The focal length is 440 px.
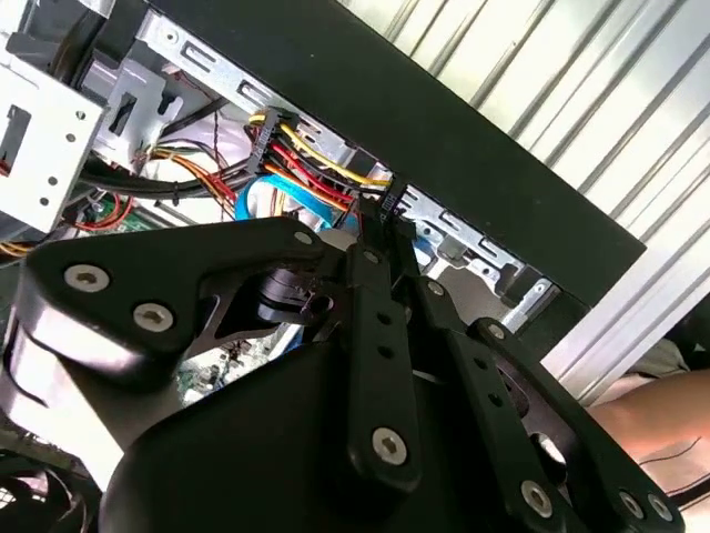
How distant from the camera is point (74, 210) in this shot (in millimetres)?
296

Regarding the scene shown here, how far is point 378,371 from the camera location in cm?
7.6

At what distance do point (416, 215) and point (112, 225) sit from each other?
0.242 m

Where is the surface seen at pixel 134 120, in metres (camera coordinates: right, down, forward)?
(-0.134, -0.088, 0.267)

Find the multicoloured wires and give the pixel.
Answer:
(305, 156)

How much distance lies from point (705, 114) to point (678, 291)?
163 mm

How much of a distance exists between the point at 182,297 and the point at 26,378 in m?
0.028

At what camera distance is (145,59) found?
26.0cm

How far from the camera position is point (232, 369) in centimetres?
40.0

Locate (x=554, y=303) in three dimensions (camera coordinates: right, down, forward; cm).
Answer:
(9.3, 1.8, 20.2)

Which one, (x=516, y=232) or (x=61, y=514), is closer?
(x=516, y=232)

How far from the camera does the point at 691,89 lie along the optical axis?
0.339m

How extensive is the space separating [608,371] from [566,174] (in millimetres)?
223

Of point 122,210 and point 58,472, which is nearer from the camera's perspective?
point 122,210

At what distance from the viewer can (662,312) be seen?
1.388 feet

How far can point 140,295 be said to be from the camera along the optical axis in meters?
0.071

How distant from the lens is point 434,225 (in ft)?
0.654

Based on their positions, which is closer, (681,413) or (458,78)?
(458,78)
